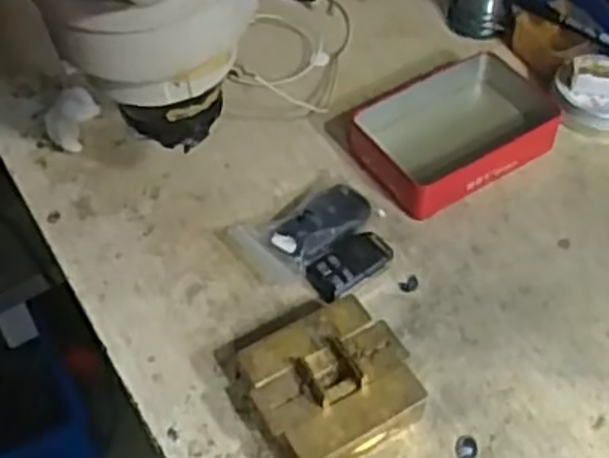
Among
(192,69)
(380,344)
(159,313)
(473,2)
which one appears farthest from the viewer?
(473,2)

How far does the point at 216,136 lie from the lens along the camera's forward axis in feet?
2.01

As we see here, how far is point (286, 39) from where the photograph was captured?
0.68m

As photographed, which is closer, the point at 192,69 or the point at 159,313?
the point at 192,69

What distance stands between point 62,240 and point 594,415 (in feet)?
1.16

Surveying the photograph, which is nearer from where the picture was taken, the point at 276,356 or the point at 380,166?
the point at 276,356

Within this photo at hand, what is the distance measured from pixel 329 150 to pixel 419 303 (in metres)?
0.14

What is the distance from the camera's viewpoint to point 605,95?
591 millimetres

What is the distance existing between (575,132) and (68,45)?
0.37 meters

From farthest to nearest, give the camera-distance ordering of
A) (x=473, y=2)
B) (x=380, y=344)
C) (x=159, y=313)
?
(x=473, y=2), (x=159, y=313), (x=380, y=344)

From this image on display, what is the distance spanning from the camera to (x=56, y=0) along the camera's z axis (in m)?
0.39

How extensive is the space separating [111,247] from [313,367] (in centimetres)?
17.3

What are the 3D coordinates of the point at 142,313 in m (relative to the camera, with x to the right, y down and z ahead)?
(-0.102, 0.053, 0.534)

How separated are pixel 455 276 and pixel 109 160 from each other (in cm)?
26.2

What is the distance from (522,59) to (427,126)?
112 mm

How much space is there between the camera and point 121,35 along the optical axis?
39.6 cm

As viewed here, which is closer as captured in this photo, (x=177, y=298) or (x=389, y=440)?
(x=389, y=440)

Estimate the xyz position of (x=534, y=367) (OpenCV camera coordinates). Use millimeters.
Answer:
(136, 82, 494)

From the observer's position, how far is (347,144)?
0.62 meters

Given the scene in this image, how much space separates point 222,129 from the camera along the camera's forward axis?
621 millimetres

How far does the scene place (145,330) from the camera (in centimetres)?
53.0

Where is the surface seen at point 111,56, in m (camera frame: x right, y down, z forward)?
(-0.094, -0.084, 0.408)

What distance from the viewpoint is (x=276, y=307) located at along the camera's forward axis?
1.728ft
